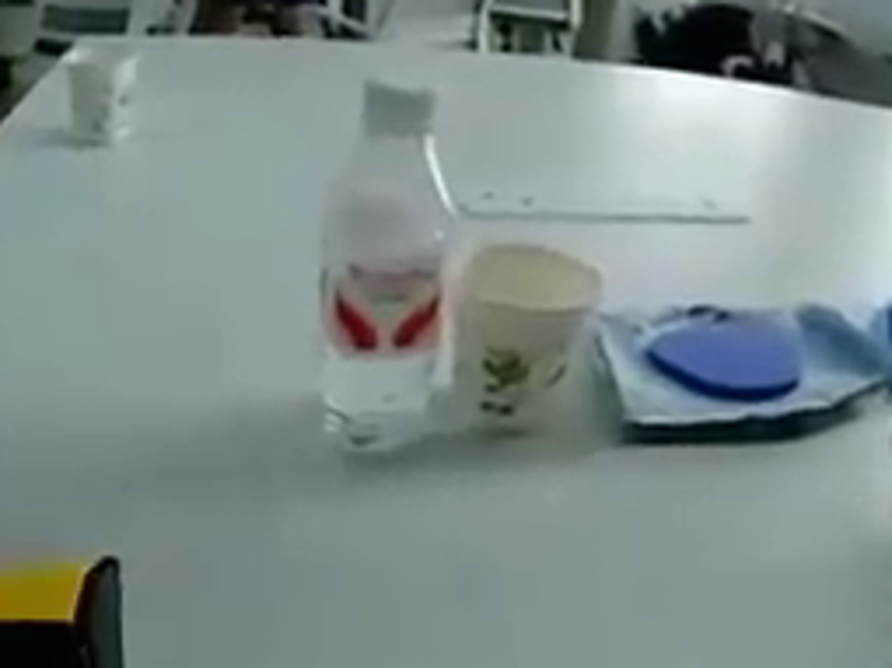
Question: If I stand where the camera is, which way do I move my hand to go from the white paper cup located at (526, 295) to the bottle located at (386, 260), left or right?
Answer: left

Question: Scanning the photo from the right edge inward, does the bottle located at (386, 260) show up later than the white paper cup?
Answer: yes

